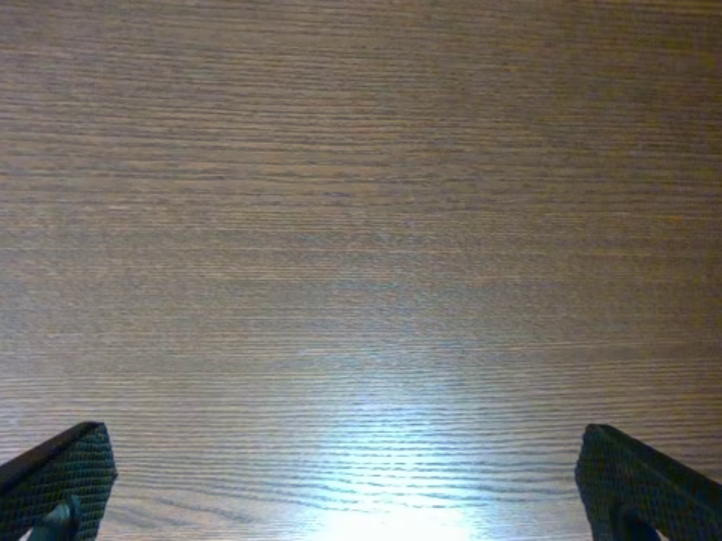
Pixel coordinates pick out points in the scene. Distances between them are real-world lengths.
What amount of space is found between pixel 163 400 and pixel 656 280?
0.901 feet

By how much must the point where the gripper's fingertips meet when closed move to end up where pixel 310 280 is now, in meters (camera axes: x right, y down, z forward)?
(-0.021, -0.030, 0.153)

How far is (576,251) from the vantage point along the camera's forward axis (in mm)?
267

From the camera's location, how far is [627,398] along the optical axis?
0.940 feet

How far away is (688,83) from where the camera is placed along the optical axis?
26.3cm

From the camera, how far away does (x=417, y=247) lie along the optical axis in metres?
0.253

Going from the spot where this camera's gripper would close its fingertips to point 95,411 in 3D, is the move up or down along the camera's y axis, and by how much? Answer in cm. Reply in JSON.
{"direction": "down", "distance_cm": 3.7}

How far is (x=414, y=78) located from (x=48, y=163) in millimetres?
178

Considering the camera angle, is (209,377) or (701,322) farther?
(701,322)

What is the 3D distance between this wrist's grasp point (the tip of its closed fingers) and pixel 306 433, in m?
0.175

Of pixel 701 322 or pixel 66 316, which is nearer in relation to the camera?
pixel 66 316

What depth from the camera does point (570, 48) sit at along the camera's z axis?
0.250 m

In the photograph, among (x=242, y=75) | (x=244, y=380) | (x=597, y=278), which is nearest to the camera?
(x=242, y=75)

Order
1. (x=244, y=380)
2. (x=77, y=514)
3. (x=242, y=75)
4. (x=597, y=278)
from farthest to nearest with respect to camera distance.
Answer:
(x=597, y=278)
(x=244, y=380)
(x=242, y=75)
(x=77, y=514)

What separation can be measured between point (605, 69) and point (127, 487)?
0.330m

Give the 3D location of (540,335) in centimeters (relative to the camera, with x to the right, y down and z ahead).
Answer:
(9.8, 3.6, 27.2)

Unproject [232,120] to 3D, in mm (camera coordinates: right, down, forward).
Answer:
(-61, -71, 230)

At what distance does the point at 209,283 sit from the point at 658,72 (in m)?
0.256

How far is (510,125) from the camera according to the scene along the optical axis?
9.89 inches

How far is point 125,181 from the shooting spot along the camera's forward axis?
226mm

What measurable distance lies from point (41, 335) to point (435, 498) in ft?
0.740

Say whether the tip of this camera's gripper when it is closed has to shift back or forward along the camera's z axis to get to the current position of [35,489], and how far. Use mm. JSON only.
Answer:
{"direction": "back", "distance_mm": 25}

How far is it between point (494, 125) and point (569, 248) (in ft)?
0.256

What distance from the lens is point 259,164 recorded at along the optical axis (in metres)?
0.235

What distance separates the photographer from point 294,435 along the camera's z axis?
25.9 centimetres

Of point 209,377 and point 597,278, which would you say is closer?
point 209,377

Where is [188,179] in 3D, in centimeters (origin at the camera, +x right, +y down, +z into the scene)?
(-8.3, -4.4, 23.1)
